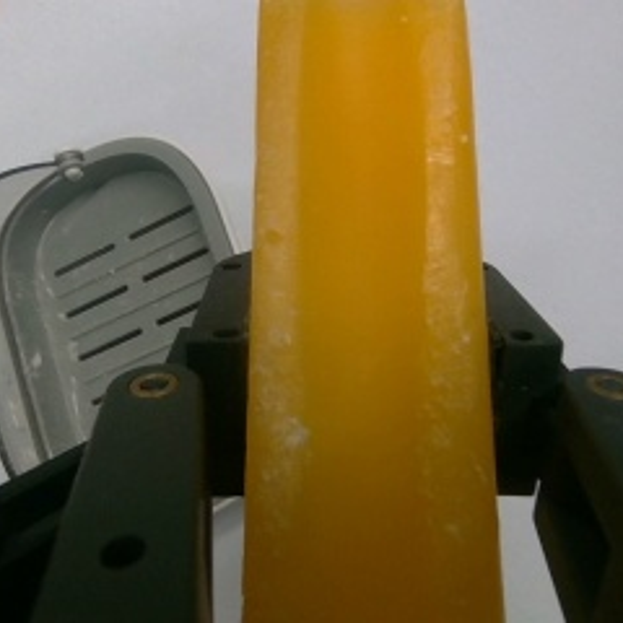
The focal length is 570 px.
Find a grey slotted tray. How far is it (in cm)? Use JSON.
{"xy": [112, 240], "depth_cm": 19.7}
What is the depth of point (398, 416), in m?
0.072
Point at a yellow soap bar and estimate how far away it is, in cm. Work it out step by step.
Pixel: (369, 463)
Edges: (253, 311), (484, 311)
Size in pixels = 484 - 253 = 231 px
Physical size: about 3.1 cm
Depth = focal length * physical size / size in pixels = 570 * 3.1 / 231 = 7.6 cm
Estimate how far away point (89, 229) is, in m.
0.200
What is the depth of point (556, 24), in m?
0.261
